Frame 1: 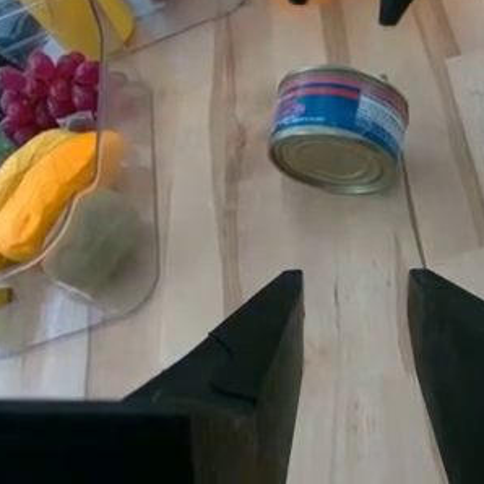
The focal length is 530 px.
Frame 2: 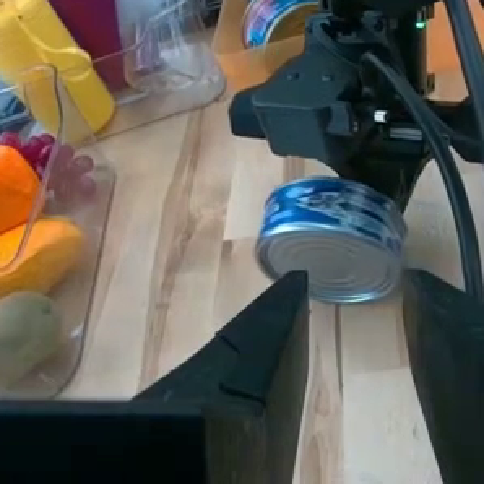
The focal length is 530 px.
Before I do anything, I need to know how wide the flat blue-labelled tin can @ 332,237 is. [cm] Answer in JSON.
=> {"result_cm": 7.7}
